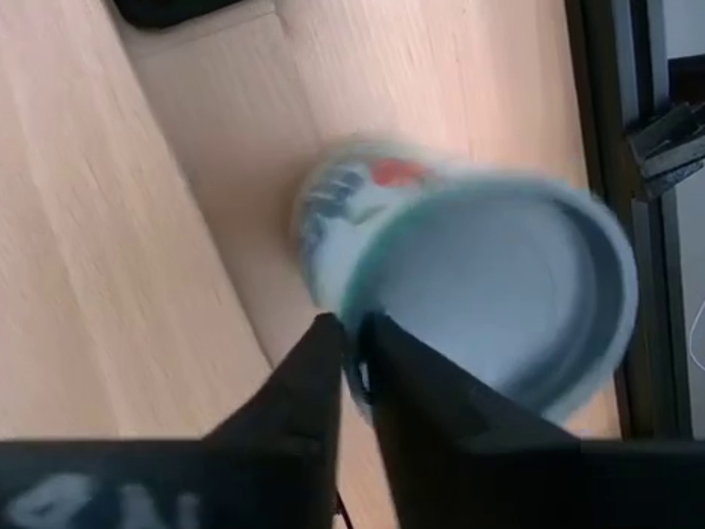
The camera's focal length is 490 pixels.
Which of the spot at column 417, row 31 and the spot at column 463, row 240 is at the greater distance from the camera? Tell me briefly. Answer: The spot at column 417, row 31, I'd say.
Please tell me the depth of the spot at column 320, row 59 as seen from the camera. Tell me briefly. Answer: Looks like 0.155 m.
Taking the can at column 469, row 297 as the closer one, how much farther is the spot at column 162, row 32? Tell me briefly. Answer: 0.023 m more distance.
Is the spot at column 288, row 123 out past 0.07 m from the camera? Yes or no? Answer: Yes
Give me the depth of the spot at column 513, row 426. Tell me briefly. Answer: That's 0.065 m.
